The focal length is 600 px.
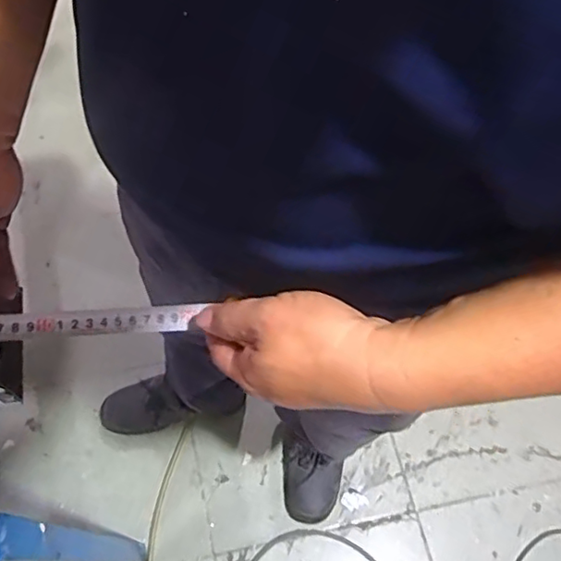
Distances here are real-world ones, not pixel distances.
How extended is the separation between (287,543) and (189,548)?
0.636 feet

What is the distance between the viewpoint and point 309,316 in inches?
13.40

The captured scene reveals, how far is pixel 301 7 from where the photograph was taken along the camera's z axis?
213 mm

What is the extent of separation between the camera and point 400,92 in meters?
0.222

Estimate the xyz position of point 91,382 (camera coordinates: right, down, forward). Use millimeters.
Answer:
(-415, 223, 1281)

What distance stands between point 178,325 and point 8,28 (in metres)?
0.219

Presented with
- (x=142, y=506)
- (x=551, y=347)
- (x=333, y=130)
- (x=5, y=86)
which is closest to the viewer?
(x=333, y=130)

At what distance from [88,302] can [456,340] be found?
3.903 ft

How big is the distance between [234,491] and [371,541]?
0.930 ft

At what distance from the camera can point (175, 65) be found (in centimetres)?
26.0

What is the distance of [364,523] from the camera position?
120.5 cm

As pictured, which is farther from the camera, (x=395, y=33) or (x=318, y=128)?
(x=318, y=128)

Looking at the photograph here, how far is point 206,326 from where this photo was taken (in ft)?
1.299

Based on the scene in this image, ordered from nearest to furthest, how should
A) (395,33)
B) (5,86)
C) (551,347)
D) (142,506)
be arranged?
1. (395,33)
2. (551,347)
3. (5,86)
4. (142,506)

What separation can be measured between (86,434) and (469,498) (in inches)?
31.30

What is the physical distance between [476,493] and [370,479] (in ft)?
0.693

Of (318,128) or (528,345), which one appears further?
(528,345)

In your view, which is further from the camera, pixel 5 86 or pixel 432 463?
pixel 432 463

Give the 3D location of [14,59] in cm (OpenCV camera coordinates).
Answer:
(-16.7, -13.8, 36.4)

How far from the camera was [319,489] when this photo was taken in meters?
1.161

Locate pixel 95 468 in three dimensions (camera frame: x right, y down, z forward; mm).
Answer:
(-386, 391, 1213)

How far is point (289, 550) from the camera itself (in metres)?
1.166

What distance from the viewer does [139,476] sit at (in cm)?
120.8
